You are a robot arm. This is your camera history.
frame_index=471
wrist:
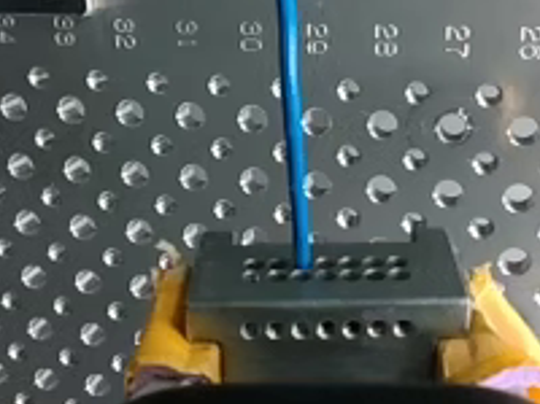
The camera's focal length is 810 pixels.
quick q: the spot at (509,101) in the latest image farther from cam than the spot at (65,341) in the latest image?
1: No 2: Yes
1
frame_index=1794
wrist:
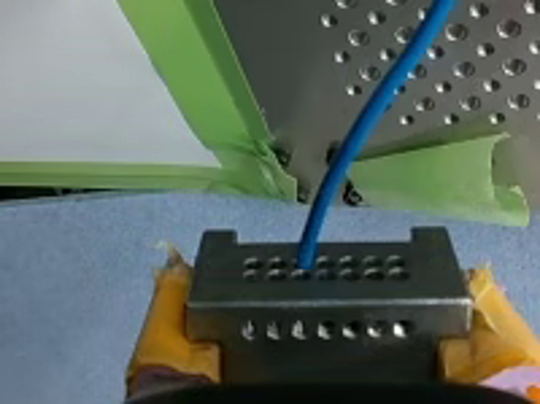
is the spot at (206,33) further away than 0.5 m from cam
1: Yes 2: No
2
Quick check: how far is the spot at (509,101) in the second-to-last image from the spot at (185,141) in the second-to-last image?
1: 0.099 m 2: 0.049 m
1
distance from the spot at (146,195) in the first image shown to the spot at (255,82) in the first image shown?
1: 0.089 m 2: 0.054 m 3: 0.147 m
2
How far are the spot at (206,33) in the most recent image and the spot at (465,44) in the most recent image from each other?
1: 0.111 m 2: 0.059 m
1
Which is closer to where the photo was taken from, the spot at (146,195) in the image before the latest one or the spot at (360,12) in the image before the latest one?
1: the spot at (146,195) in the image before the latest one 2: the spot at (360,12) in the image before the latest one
2
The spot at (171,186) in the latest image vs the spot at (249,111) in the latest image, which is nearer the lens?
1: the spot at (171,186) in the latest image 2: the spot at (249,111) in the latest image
2
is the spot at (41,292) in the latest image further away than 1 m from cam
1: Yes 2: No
2
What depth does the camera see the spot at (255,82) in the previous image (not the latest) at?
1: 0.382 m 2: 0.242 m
2
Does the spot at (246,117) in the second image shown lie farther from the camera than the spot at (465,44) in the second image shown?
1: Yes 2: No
1
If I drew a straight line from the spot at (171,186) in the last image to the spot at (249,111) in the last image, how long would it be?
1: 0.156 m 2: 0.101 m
2
